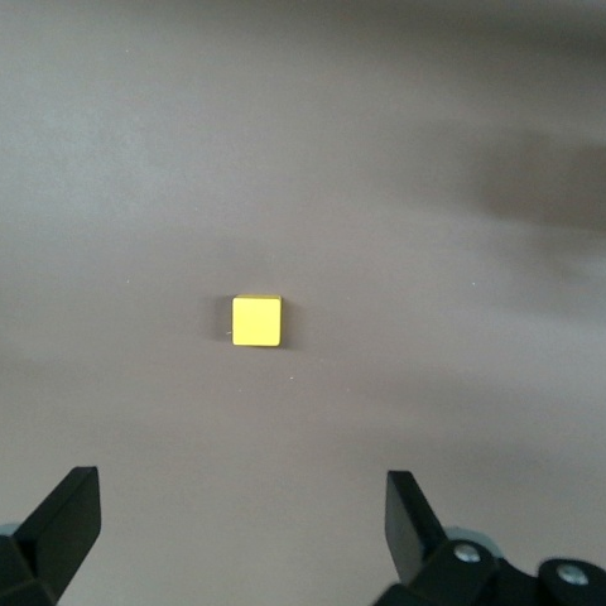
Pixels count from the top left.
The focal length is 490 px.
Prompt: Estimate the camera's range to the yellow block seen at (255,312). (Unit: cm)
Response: Depth: 53.8 centimeters.

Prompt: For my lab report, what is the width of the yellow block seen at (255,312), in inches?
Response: 2.0 inches, roughly.

